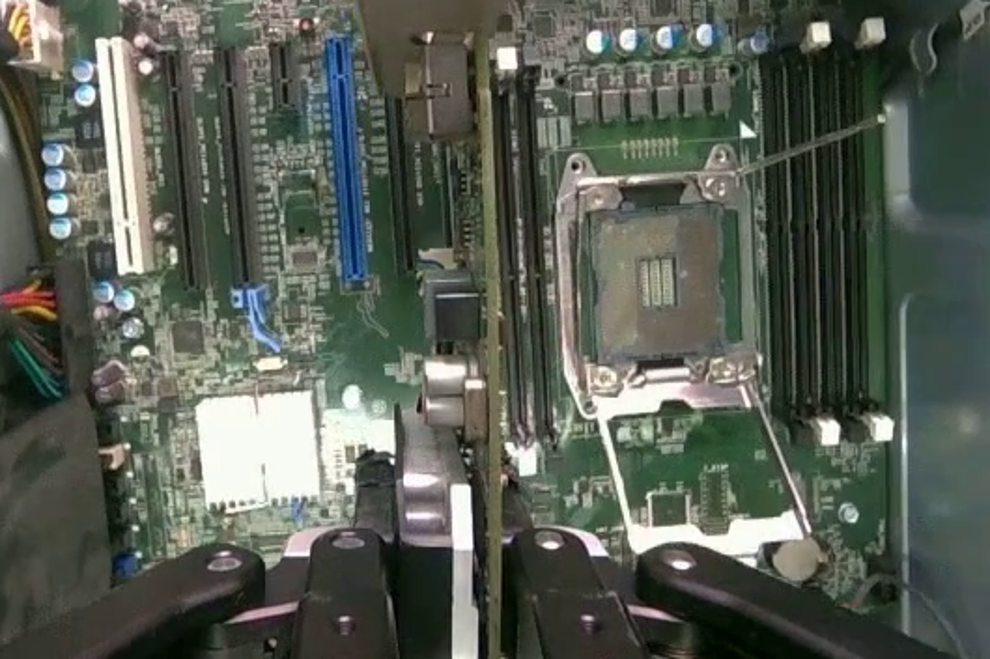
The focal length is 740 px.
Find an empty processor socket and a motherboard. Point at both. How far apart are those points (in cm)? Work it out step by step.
Empty processor socket: pixel (654, 286), depth ~ 28.4 cm
Motherboard: pixel (288, 174), depth ~ 28.0 cm
Offset across the image ~ 14.7 cm
Depth offset = 28.4 - 28.0 = 0.4 cm
Total distance = sqrt(offset across the image**2 + depth offset**2) = sqrt(14.7**2 + 0.4**2) = 14.7 cm
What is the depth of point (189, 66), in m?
0.276
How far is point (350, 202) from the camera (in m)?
0.273
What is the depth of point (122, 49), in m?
0.262
